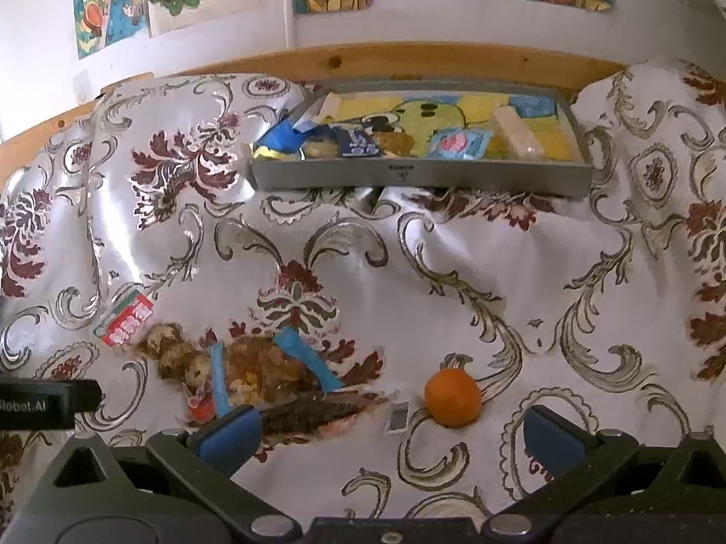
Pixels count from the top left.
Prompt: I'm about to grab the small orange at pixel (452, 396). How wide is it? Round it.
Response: 0.04 metres.

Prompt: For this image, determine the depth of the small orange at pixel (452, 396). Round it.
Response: 0.24 metres.

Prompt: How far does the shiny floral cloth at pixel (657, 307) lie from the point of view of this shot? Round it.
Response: 0.28 metres.

